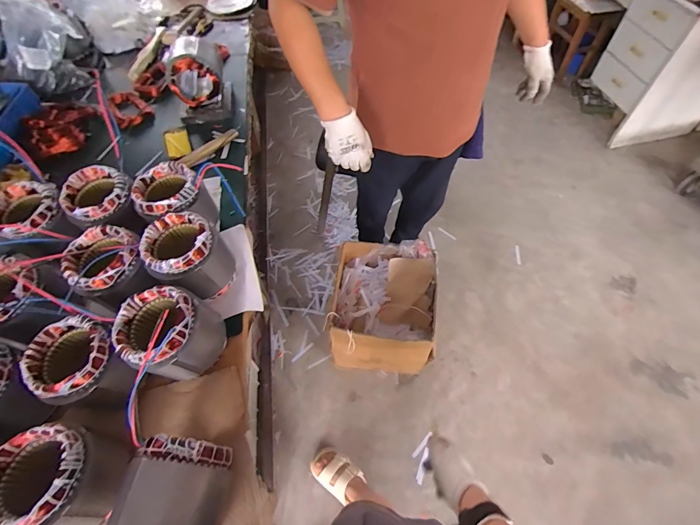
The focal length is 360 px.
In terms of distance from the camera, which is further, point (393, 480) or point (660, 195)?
point (660, 195)

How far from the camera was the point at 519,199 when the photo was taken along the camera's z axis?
6.303 feet

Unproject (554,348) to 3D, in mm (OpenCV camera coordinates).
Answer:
(872, 365, 1533)

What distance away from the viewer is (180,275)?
72.1cm

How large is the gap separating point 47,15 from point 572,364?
2.33m

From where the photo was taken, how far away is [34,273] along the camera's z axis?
2.350ft

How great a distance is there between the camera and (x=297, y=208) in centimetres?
202.4

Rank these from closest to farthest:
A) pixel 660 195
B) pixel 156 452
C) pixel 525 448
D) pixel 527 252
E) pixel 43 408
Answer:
1. pixel 156 452
2. pixel 43 408
3. pixel 525 448
4. pixel 527 252
5. pixel 660 195

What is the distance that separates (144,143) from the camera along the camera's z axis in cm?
120.2

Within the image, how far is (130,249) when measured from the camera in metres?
0.73

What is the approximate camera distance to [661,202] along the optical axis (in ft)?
6.51

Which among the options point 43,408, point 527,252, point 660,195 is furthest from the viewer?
point 660,195

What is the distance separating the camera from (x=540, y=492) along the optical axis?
1.31 metres

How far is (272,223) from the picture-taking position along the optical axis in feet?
6.44

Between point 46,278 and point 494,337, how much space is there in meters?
1.56

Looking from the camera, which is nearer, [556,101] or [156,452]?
[156,452]

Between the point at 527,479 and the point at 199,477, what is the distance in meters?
1.22

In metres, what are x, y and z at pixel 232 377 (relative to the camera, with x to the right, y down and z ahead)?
(-0.235, 0.230, 0.718)

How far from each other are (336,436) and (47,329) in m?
1.07

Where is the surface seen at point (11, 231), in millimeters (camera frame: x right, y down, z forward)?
(-732, -67, 778)

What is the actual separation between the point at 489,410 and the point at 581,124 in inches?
72.09

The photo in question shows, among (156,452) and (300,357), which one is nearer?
(156,452)

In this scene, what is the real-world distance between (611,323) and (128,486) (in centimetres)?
172.7
